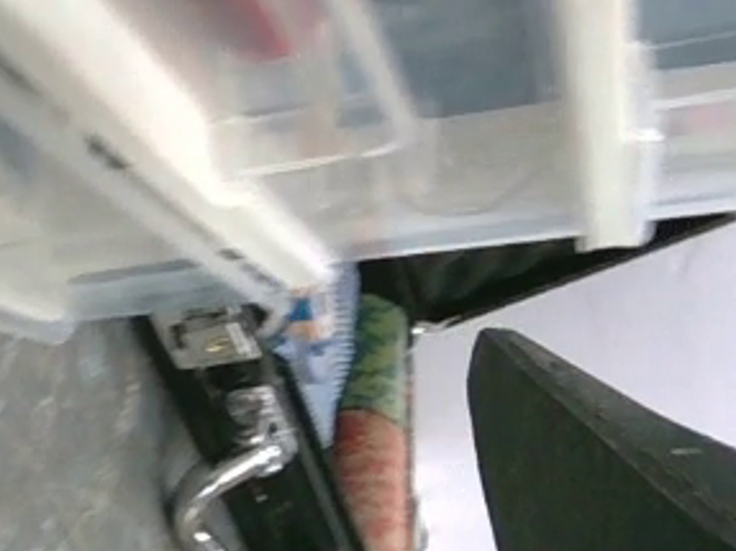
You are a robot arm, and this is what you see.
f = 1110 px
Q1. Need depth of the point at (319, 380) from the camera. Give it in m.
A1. 0.429

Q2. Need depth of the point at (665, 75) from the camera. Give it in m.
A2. 0.172

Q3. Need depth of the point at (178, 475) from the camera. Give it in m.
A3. 0.352

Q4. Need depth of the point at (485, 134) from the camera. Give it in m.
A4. 0.190

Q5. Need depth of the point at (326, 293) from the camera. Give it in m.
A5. 0.434

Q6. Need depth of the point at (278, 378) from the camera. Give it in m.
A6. 0.340

